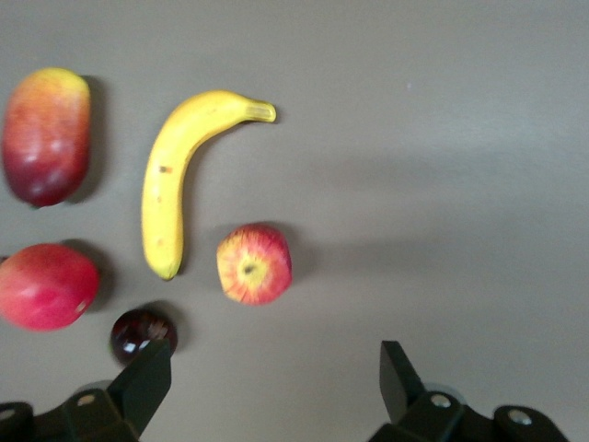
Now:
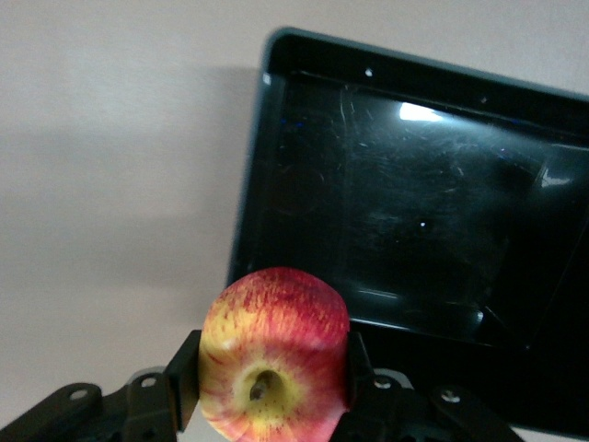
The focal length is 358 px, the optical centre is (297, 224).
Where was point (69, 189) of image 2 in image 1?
[322, 322]
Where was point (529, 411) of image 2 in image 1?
out of view
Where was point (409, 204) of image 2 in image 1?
out of view
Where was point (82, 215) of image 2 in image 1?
[331, 343]
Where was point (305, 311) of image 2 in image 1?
moved
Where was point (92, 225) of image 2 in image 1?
[339, 351]
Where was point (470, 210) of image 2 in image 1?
out of view
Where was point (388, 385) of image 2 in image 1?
on the gripper
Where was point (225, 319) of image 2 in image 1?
moved
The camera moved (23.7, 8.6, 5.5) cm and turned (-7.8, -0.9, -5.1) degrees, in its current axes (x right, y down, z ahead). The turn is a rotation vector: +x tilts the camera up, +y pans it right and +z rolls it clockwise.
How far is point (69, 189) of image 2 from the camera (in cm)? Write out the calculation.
Match in image 1: (322, 322)
Lens distortion: small
Corrected for the turn = (322, 322) rotated by (7.8, 0.9, 5.1) degrees = (320, 273)
Shift in x = 320 - 69 = 251 px
Pixels from centre = 320 - 297 = 23 px
Depth = (focal length * move right - pixels from centre * move ahead) / shift = (358 * 23.7 - 23 * 5.5) / 251 = (8484.6 - 126.5) / 251 = 8358.1 / 251 = 33.3 cm
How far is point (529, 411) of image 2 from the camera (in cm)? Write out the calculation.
Match in image 1: out of view, so can't triangulate
Depth by eye ≈ 30.6 cm
